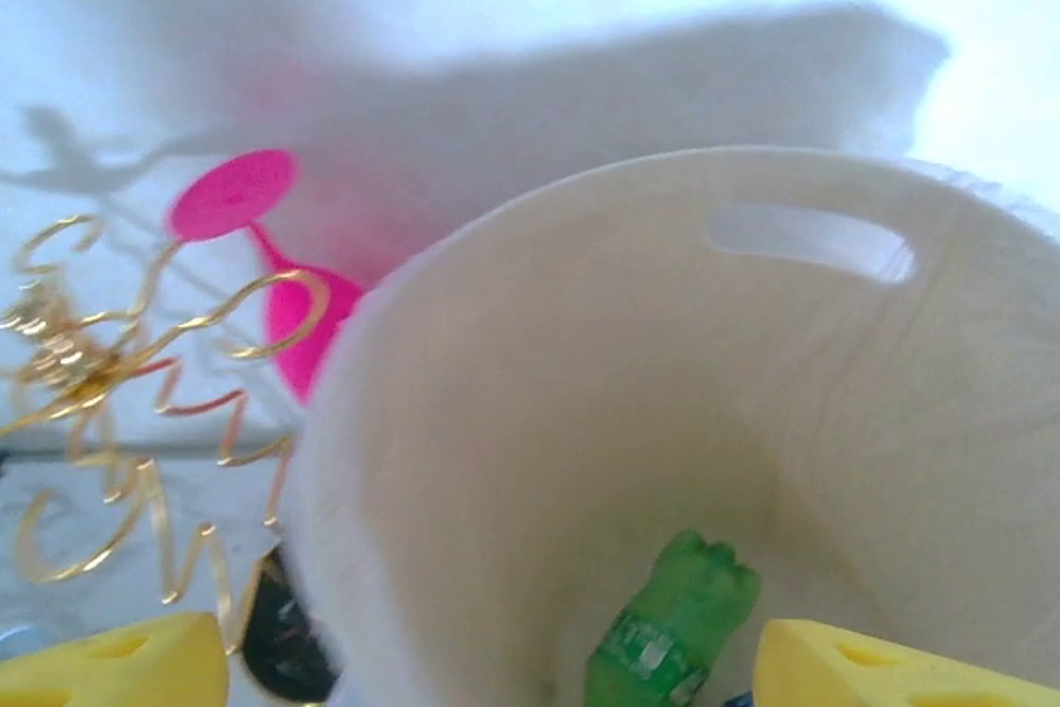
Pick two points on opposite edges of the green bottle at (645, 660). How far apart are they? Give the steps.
Physical size ≈ 5.5 cm
Endpoints: (606, 636), (696, 693)
Apparent size = sqrt((696 - 606)^2 + (693 - 636)^2) = 107 px
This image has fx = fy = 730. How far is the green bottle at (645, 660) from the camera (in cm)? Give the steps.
Distance from the camera = focal length * physical size / apparent size = 730 * 5.5 / 107 = 37.5 cm
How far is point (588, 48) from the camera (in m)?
0.349
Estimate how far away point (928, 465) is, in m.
0.314
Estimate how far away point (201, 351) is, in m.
0.595
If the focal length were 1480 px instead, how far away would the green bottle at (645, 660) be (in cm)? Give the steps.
Distance from the camera = focal length * physical size / apparent size = 1480 * 5.5 / 107 = 76.1 cm
